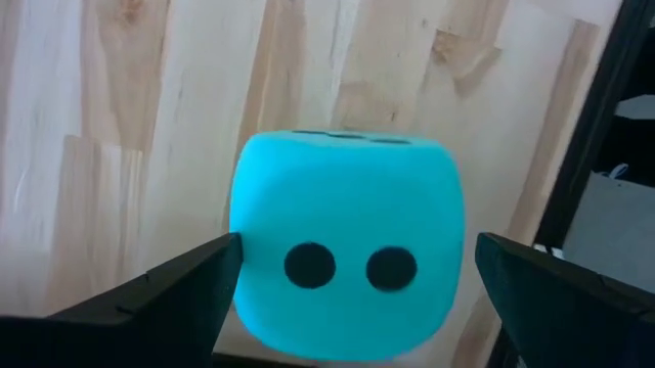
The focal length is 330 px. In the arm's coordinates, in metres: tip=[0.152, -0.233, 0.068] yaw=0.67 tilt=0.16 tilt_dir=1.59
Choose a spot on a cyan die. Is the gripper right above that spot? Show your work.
Cyan die: pixel (346, 205)
Going straight down, the gripper lands at: (361, 244)
Gap right in the image ~ -0.005 m
Gap up in the image ~ 0.014 m
Image right, in the arm's axes = (cos(yaw), sin(yaw)) = (cos(0.67), sin(0.67)) = (0.784, 0.621)
Image up, in the arm's axes = (-sin(yaw), cos(yaw)) = (-0.621, 0.784)
Move = gap right * image right + gap up * image up = -0.005 * (0.784, 0.621) + 0.014 * (-0.621, 0.784) = (-0.013, 0.008) m
Goal = tip + move = (0.152, -0.233) + (-0.013, 0.008) = (0.139, -0.225) m
Length of the move = sqrt((-0.013)**2 + 0.008**2) = 0.015 m
Lined up (within 0.02 m)? 0.015 < 0.02, so yes
